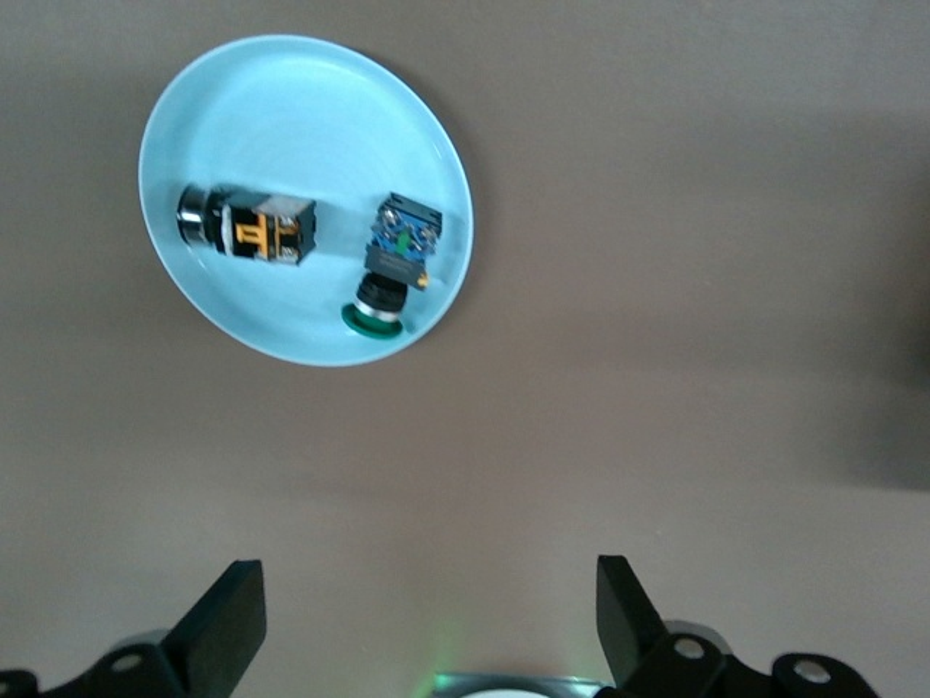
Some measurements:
Would swinging the camera left bring the light blue plate at <291, 131> closer to the middle of the image?
(A) yes
(B) no
=> (A)
If a vertical line through the gripper splits the frame and I delete the piece lacking the orange switch at <252, 230>, is it the left or right piece that gets deleted?
(A) right
(B) left
=> (A)
